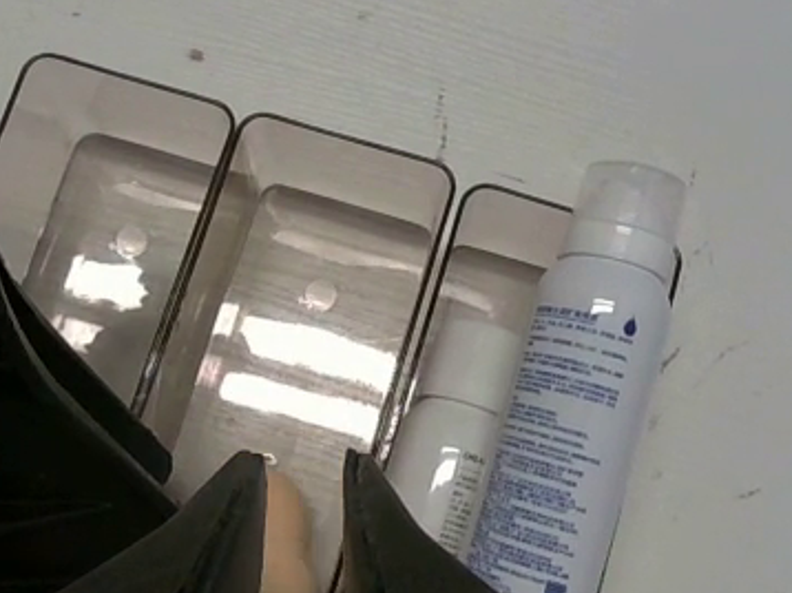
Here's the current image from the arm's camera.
Q1. Would the bottle at pixel (591, 363) have a bigger row number than the round beige puff in an image array where row 0 is the top?
A1. No.

Q2. To correct an aim that landed on the bottle at pixel (591, 363) when the round beige puff was the target, which way in the image should it move, right or left?
A2. Left.

Q3. Using pixel coordinates with the origin at the top-left corner, does the bottle at pixel (591, 363) have a larger x value than the round beige puff?
A3. Yes.

